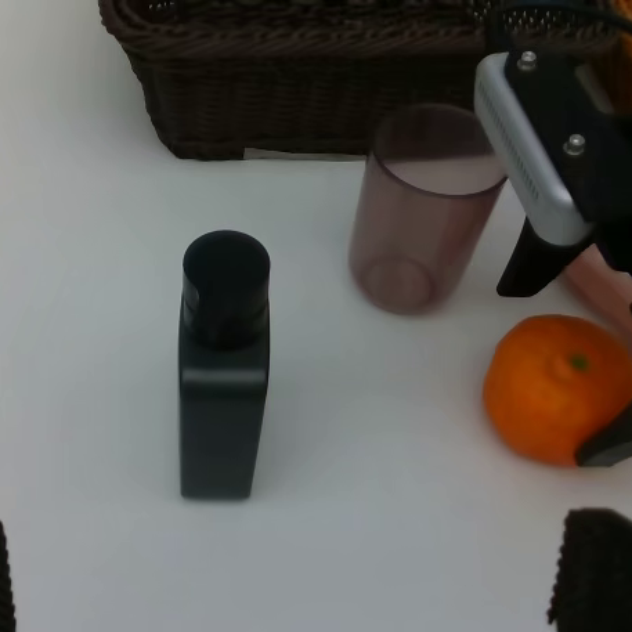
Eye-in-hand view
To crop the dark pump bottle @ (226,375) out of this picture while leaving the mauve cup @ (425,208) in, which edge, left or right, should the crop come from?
left

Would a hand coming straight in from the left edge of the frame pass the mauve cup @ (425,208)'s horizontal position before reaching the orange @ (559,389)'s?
yes

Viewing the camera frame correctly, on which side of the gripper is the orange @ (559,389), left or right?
right

